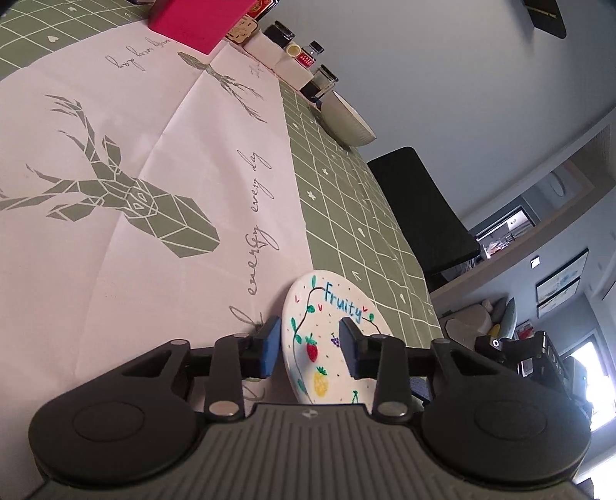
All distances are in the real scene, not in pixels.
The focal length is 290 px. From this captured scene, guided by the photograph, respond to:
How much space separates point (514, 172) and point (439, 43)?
77.7 centimetres

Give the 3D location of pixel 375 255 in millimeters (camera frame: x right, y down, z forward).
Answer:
(92, -1, 385)

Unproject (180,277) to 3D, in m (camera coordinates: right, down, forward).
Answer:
(-0.066, 0.011, 0.138)

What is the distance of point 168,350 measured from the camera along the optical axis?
86 millimetres

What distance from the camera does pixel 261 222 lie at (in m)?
0.222

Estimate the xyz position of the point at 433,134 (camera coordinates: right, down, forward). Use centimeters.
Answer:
(45.2, -44.1, 90.3)

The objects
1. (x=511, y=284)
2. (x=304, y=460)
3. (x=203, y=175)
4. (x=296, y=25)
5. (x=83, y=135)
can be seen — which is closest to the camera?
(x=304, y=460)

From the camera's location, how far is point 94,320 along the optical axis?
91mm

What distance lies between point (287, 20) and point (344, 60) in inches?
7.97

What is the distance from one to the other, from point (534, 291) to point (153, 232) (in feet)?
11.471

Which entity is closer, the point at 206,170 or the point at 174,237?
the point at 174,237

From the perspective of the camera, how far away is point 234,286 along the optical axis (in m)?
0.165

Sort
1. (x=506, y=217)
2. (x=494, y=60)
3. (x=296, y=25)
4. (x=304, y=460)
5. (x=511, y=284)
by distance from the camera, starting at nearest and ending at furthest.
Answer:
(x=304, y=460)
(x=296, y=25)
(x=494, y=60)
(x=511, y=284)
(x=506, y=217)

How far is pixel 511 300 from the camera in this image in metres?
2.363

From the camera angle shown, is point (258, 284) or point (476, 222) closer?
point (258, 284)

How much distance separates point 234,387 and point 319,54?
32.51 inches

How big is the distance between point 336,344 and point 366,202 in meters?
0.352

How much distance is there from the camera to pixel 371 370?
10.3 cm

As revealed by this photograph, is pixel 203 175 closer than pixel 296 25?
Yes

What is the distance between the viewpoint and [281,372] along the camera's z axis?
14.9cm

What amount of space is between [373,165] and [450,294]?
73.77 inches

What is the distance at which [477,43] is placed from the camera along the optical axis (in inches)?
24.13

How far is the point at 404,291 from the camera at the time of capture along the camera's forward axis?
38.9 centimetres
